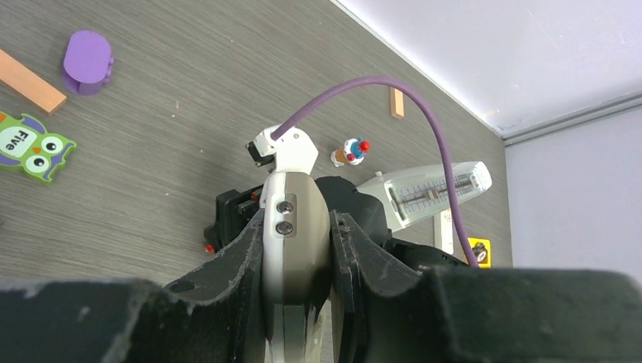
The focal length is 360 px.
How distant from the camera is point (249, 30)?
0.56 metres

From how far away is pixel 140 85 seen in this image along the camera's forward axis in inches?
16.89

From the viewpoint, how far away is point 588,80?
2.747 ft

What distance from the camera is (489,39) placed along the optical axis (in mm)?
774

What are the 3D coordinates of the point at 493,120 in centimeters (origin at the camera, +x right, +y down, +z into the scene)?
(48.6, -17.1, 101.0)

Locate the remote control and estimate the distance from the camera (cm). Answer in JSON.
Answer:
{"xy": [294, 261], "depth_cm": 10.6}

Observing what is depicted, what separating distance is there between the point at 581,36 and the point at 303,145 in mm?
735

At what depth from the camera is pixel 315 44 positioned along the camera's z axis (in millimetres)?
644

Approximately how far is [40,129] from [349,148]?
1.270 ft

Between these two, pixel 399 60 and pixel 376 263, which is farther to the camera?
pixel 399 60

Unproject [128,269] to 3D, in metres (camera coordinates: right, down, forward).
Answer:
(-0.206, 0.094, 0.375)

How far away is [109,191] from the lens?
1.249ft

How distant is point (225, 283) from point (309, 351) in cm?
5.7

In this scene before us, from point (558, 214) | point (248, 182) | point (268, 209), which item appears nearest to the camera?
point (268, 209)

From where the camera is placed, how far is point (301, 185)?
0.394 feet

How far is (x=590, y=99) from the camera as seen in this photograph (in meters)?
0.89

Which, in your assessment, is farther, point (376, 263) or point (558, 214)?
point (558, 214)
